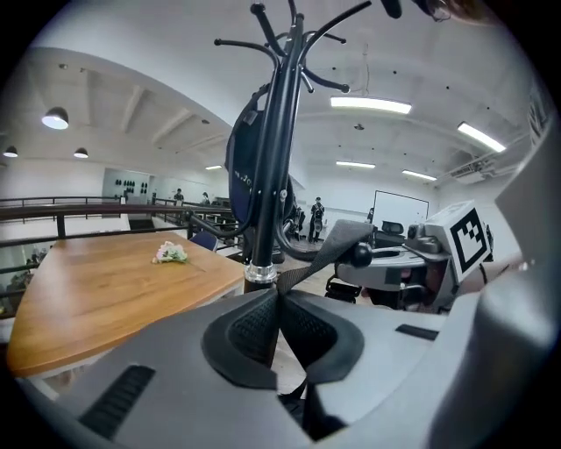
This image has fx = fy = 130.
Where along the depth axis is point <365, 212>, counting from the camera?
1. 14.4 ft
2. 26.5 ft
1.
How far away does point <210, 136> sit from the point where this was shot?
1. 6.1 ft
2. 11.5 ft
2.
Figure out whether point <333, 211> or point <374, 217> is nearer the camera.
1. point <333, 211>
2. point <374, 217>
2.
Find the distance between point <296, 140> and the camera.
1. 8.1 ft
2. 12.0 ft
2.
What is the distance between point <210, 136> and point <345, 138>, measured point to point?
1. 64.2 ft
2. 29.5 ft
3. 13.5 ft
4. 139.8 ft
3.
What's the camera's distance to point <171, 284>?
1. 4.3 ft
2. 1.3 ft
3. 2.4 ft
2.
What's the distance to point <345, 138> from the camera position?
1. 10.3 ft
2. 21.9 ft
1.
